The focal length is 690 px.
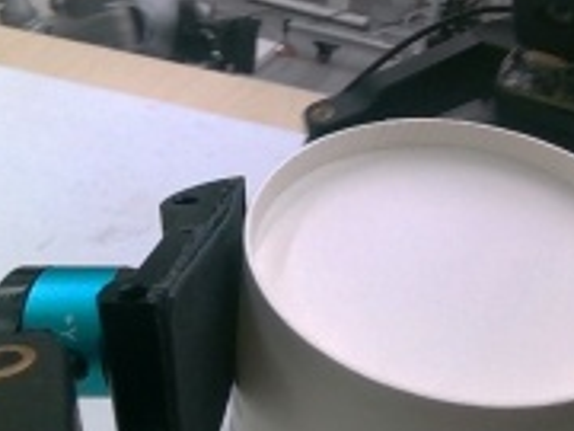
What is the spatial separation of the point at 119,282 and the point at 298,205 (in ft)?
0.091

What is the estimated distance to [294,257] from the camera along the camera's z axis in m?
0.089

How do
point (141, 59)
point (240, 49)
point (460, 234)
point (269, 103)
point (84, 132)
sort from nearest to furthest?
point (460, 234) → point (84, 132) → point (269, 103) → point (141, 59) → point (240, 49)

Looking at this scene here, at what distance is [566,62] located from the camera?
164 millimetres

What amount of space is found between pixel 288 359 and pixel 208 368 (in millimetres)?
11

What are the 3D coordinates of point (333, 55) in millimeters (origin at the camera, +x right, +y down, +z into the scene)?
(165, -545, 2375)

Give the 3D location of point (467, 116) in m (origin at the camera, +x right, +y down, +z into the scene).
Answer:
(0.046, -0.025, 0.171)

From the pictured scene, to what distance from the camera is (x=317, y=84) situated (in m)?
2.153

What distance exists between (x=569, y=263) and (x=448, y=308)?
0.019 meters

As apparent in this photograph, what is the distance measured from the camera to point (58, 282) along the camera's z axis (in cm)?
8.7

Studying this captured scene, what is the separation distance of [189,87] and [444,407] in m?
0.520

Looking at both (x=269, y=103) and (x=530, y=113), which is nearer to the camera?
(x=530, y=113)

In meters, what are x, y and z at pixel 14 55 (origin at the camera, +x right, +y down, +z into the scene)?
(-0.213, -0.126, 0.581)

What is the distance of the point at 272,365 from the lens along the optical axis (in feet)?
0.270

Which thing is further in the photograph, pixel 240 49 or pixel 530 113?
pixel 240 49

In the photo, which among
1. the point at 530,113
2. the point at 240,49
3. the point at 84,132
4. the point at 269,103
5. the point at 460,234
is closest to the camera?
the point at 460,234

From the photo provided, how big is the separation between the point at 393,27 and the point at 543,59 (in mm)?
2593

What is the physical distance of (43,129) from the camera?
0.464 metres

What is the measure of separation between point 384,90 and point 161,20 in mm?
1848

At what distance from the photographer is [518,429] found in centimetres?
6.9

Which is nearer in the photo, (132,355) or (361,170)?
(132,355)

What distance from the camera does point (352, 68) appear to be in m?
2.300

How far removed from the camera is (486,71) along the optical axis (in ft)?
0.576
